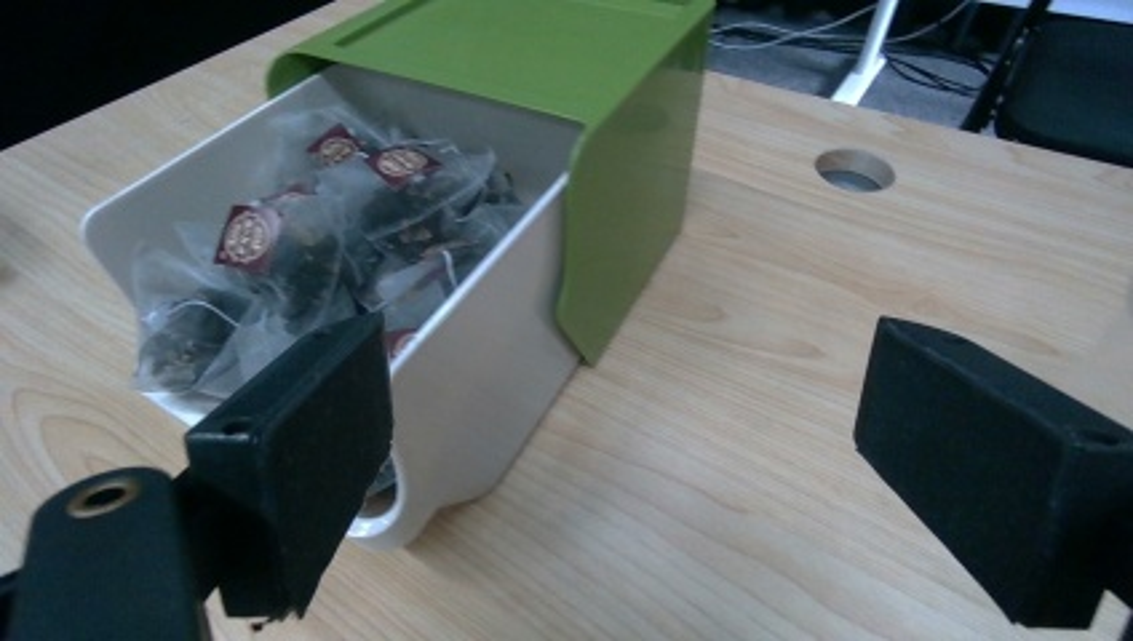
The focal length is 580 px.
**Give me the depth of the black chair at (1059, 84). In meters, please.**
0.770 m

